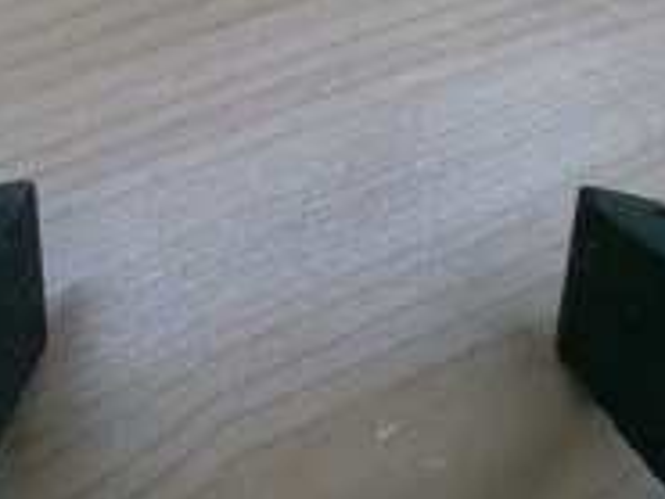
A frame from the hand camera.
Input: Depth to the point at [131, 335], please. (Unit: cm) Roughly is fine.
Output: About 11cm.
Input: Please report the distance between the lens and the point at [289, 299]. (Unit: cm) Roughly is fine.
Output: About 11cm.
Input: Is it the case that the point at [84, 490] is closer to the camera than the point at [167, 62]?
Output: Yes.
